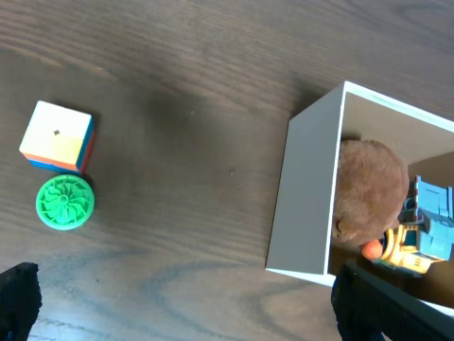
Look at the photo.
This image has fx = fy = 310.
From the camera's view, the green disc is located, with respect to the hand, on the left.
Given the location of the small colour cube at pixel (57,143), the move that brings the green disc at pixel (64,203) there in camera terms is 0.2 centimeters to the left, 5.4 centimeters up and 1.2 centimeters back.
